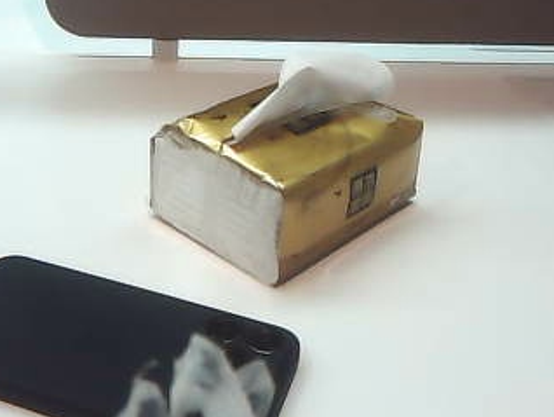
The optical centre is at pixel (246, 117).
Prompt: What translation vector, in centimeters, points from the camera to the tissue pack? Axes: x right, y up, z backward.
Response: (1.3, -4.2, -39.2)

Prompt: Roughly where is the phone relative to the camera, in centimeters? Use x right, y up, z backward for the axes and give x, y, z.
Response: (-8.6, -9.8, -34.9)

